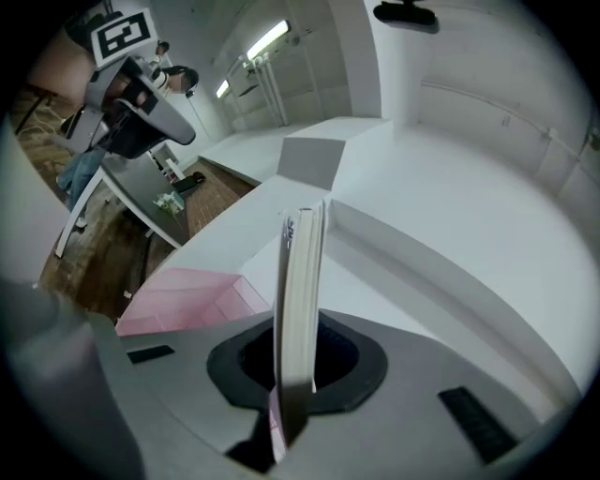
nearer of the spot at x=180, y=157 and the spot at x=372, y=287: The spot at x=372, y=287
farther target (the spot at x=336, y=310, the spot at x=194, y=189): The spot at x=194, y=189
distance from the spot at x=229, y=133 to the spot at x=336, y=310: 651.9 cm
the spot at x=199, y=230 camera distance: 103.7 cm
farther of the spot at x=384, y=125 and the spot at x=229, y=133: The spot at x=229, y=133
